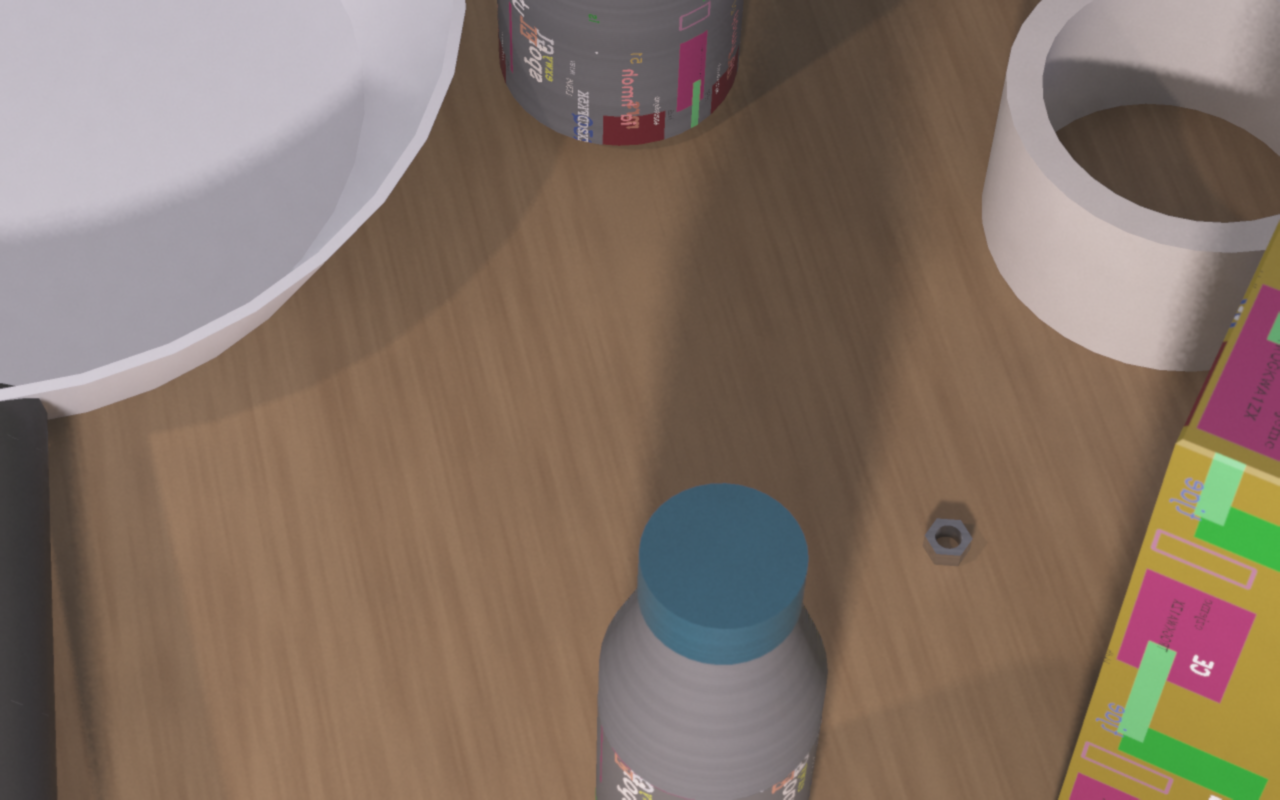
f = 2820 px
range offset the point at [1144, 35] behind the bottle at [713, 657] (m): 0.21
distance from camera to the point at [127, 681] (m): 0.63
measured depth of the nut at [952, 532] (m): 0.65
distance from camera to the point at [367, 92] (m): 0.72
